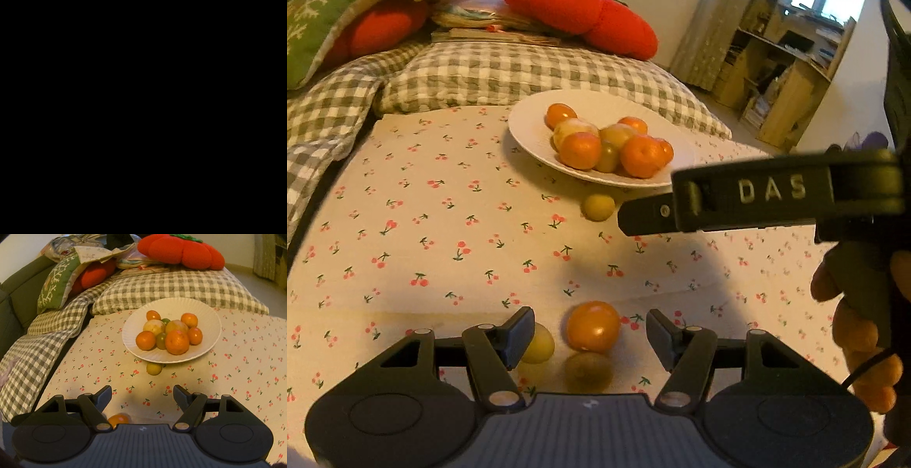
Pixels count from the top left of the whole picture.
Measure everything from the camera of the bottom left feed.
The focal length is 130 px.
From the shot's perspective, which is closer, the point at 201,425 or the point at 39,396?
the point at 201,425

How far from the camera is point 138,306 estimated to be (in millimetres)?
401

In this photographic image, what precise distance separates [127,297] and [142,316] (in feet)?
0.392

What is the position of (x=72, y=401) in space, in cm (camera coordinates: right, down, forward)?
(-5.0, 3.2, 8.2)

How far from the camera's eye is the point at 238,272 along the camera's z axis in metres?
1.357

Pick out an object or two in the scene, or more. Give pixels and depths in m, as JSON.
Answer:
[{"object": "big red tomato-shaped cushion", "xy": [181, 250], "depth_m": 0.330}, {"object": "cream cherry-print sheet", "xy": [242, 371], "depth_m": 0.204}]

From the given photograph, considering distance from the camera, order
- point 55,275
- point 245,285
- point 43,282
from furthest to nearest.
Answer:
1. point 245,285
2. point 43,282
3. point 55,275

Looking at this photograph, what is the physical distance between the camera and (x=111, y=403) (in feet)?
0.769

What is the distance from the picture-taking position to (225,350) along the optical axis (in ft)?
0.793

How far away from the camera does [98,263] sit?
49.2cm

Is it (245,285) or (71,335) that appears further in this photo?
(245,285)

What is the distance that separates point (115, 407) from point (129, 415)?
32mm

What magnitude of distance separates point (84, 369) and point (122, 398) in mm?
138

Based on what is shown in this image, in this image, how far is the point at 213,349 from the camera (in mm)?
248

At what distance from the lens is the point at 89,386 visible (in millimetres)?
272

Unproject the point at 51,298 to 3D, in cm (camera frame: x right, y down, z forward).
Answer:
(-37.7, -24.0, 42.0)

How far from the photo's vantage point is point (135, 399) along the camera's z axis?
230 mm

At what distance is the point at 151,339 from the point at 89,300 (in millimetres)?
371
